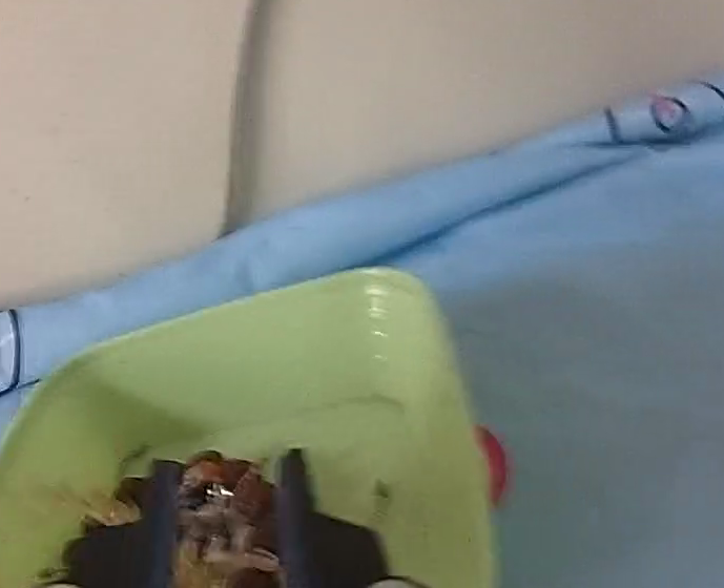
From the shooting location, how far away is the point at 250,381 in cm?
26.8

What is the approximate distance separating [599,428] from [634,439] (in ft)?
0.05

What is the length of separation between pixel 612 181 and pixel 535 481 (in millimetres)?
185

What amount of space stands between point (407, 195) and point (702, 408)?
7.56 inches

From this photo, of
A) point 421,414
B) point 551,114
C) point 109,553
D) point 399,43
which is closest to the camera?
point 109,553

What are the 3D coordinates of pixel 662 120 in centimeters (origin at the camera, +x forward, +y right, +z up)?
(33.9, 18.0, 10.0)

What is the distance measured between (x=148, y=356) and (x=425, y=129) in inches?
7.89

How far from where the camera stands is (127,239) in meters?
0.36

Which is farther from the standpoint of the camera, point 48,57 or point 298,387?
point 48,57

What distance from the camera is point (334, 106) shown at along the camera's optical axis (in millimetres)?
345

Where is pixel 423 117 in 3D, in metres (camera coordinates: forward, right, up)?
(0.357, 0.038, 0.100)

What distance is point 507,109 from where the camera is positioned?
0.36 meters

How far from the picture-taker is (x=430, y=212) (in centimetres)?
34.1

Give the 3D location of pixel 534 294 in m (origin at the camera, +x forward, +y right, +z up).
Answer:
(0.295, 0.081, 0.000)

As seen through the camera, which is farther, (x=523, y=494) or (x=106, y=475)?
(x=106, y=475)

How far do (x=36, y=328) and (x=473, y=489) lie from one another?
0.914 ft

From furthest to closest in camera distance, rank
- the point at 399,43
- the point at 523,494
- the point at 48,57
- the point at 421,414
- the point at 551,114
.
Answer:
1. the point at 551,114
2. the point at 399,43
3. the point at 48,57
4. the point at 421,414
5. the point at 523,494

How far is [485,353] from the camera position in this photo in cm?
27.4

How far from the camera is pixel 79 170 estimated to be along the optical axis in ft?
1.08

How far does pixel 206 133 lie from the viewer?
1.105 feet

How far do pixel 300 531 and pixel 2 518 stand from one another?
6.61 inches

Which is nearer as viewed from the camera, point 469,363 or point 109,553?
point 109,553

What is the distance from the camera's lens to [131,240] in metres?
0.36
